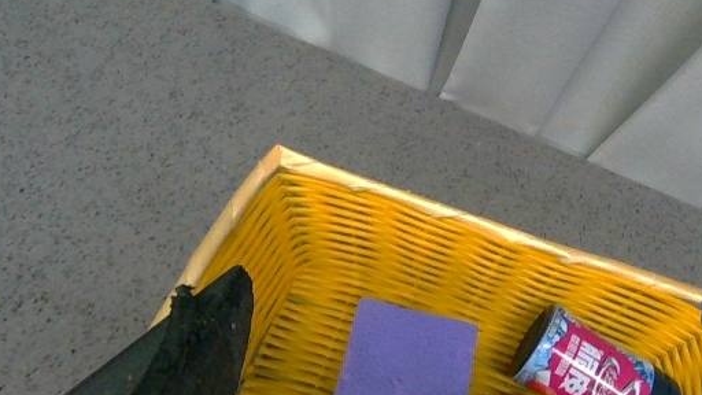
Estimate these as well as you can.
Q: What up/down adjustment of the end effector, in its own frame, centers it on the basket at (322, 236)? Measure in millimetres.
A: Move 117 millimetres down.
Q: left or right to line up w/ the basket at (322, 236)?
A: Left, as far as I can tell.
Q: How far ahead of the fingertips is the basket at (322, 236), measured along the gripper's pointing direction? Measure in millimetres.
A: It's 181 millimetres.
